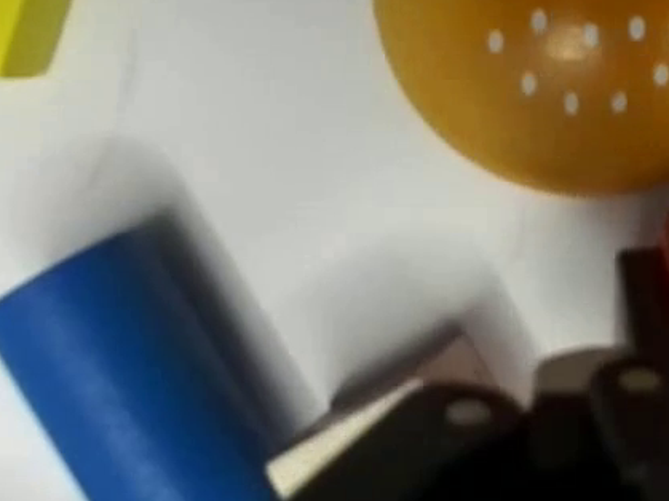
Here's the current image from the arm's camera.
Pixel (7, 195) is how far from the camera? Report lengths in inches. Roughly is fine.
approximately 9 in

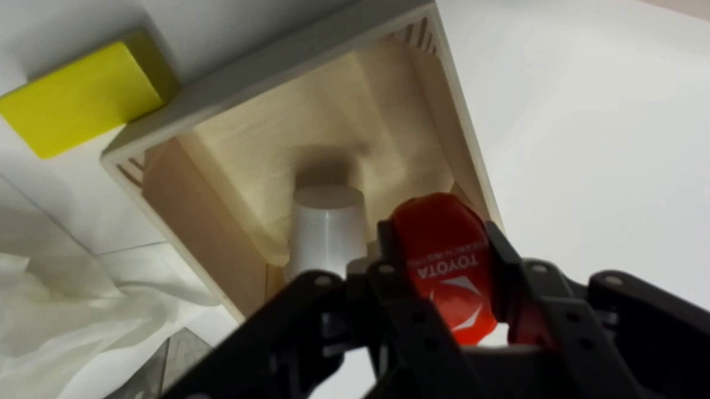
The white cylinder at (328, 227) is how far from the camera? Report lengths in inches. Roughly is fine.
approximately 8 in

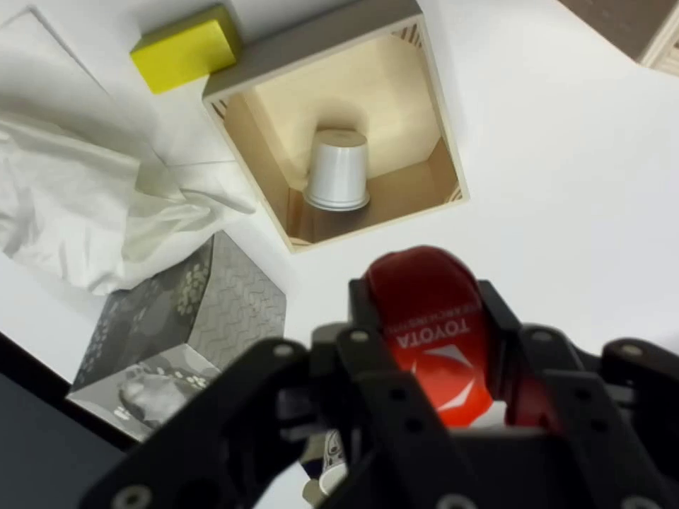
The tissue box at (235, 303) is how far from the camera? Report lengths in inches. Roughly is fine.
approximately 15 in

